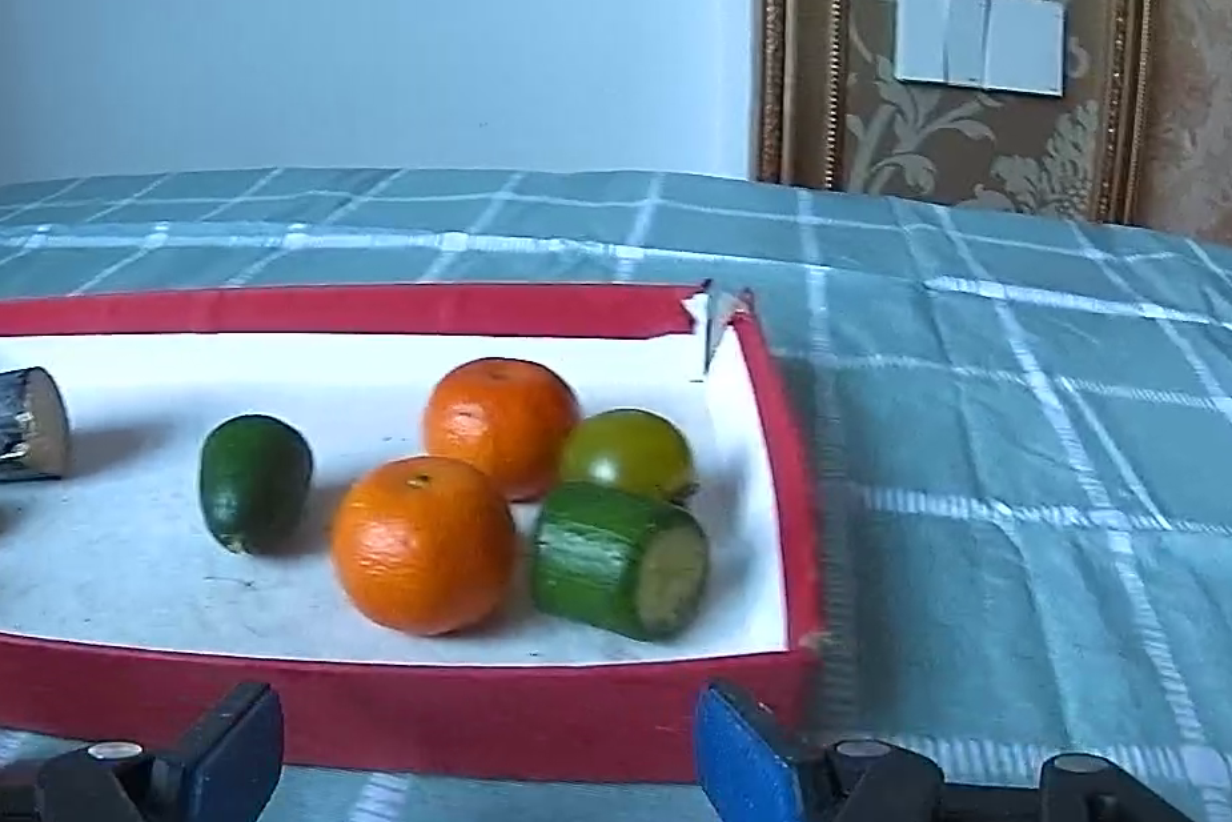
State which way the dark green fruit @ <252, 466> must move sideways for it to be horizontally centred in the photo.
right
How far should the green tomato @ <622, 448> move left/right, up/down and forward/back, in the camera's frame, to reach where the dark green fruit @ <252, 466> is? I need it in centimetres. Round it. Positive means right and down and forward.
-9, 0, 0
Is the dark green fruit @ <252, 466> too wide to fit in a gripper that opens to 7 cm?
nope
